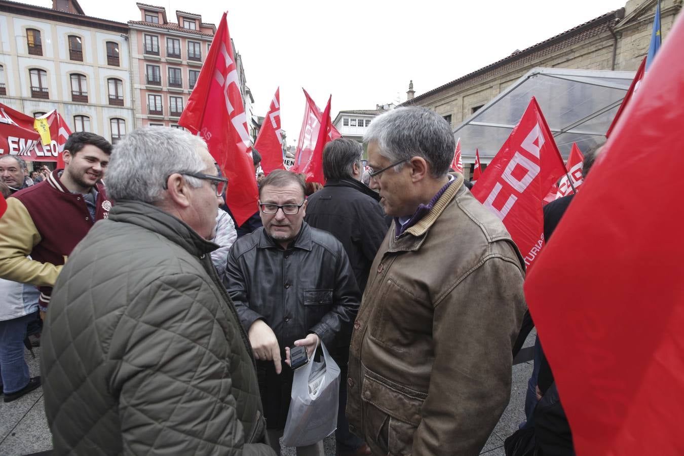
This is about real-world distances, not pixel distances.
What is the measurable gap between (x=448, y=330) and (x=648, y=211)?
0.85m

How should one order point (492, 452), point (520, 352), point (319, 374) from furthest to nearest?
point (520, 352)
point (492, 452)
point (319, 374)

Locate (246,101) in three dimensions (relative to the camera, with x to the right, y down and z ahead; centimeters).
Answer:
(-1395, -1847, 5072)

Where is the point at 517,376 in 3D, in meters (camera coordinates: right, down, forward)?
(1.89, 1.60, 3.75)

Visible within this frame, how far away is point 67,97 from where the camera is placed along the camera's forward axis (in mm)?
29953

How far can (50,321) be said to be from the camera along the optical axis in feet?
3.42

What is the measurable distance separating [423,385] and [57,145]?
969 cm

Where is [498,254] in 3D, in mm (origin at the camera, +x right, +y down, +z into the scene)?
(558, 93, 1235)

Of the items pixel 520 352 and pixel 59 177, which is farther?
pixel 520 352

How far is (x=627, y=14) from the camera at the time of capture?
11.4m

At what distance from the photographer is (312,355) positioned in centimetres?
199

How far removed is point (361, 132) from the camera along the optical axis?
5300 cm

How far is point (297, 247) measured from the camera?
216 cm

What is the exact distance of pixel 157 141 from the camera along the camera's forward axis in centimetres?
128

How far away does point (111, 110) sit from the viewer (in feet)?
104

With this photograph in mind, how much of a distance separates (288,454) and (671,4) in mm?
13462

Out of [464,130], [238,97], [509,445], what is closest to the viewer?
[509,445]

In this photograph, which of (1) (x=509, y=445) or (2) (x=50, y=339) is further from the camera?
(1) (x=509, y=445)

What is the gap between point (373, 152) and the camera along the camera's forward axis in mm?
1562

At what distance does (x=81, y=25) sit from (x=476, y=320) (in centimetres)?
4109

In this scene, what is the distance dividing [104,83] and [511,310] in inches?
1554

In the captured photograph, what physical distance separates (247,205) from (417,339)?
2.28m

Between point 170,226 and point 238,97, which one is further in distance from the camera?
point 238,97
